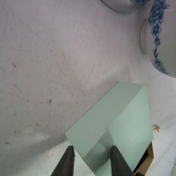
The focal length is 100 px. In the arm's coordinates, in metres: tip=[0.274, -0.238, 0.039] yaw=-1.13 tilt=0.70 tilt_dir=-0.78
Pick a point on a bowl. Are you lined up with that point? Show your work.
Bowl: at (167, 39)
Where the gripper would land if lowered vertically: (87, 149)
Offset right in the image ~ 0.076 m
Offset up in the image ~ 0.093 m
Image right, in the arm's axes = (cos(yaw), sin(yaw)) = (cos(-1.13), sin(-1.13)) = (0.427, -0.904)
Image up, in the arm's axes = (-sin(yaw), cos(yaw)) = (0.904, 0.427)
Move = offset right * image right + offset up * image up = 0.076 * (0.427, -0.904) + 0.093 * (0.904, 0.427) = (0.117, -0.029) m
Goal = tip + move = (0.274, -0.238) + (0.117, -0.029) = (0.391, -0.267) m
Distance to move = sqrt(0.117**2 + (-0.029)**2) = 0.121 m
Lined up (within 0.02 m)? 0.121 >= 0.02, so no
